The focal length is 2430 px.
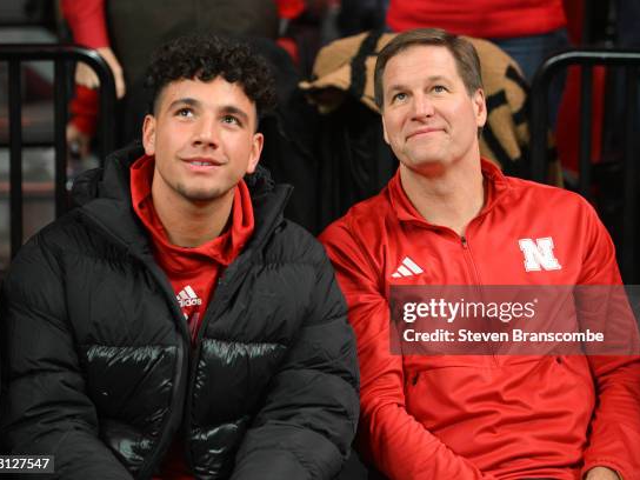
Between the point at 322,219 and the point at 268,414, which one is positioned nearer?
the point at 268,414

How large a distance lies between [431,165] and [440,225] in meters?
0.16

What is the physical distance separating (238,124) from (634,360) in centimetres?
123

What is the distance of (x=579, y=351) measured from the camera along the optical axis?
616cm

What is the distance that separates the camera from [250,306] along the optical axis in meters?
5.57

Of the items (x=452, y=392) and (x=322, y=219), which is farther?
(x=322, y=219)

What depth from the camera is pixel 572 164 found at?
907 cm

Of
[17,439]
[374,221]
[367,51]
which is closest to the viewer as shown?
[17,439]

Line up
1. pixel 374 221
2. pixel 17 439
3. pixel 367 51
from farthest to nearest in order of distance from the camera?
1. pixel 367 51
2. pixel 374 221
3. pixel 17 439

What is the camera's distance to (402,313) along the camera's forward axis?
6.11 meters

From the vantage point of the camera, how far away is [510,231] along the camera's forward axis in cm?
623

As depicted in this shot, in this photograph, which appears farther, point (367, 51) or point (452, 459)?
point (367, 51)

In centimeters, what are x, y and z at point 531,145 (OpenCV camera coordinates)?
(65, -29, 743)

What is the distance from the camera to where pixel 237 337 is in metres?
5.54

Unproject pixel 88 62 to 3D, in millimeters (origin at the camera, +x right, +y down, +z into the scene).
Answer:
(-709, -543, 7443)

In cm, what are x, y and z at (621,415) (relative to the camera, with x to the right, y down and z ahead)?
(74, 43, 596)

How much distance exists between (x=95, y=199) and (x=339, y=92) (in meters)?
2.08

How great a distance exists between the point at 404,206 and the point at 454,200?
0.13 metres

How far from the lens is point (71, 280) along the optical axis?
217 inches

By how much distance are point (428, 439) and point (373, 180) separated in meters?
2.23

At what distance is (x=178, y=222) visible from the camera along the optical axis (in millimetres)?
5743

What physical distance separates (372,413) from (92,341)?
0.75 meters

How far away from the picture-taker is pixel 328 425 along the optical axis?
5.52 meters
